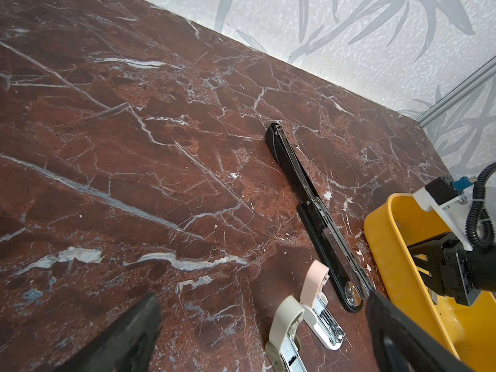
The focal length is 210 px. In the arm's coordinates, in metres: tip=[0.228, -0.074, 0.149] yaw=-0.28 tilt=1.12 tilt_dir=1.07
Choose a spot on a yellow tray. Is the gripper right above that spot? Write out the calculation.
Yellow tray: pixel (473, 331)
Where the gripper would land: (197, 323)
Gap right in the image ≈ 0.427 m
Gap up in the image ≈ -0.005 m
Image right, in the arm's axes = (cos(yaw), sin(yaw)) = (cos(-0.28), sin(-0.28)) = (0.961, -0.276)
Image up, in the arm's axes = (-sin(yaw), cos(yaw)) = (0.276, 0.961)
Move = gap right * image right + gap up * image up = 0.427 * (0.961, -0.276) + (-0.005) * (0.276, 0.961) = (0.409, -0.123) m
Target = tip + move = (0.228, -0.074) + (0.409, -0.123) = (0.637, -0.197) m
Distance to move = sqrt(0.409^2 + (-0.123)^2) = 0.427 m
Lined up (within 0.02 m)? 0.427 >= 0.02, so no
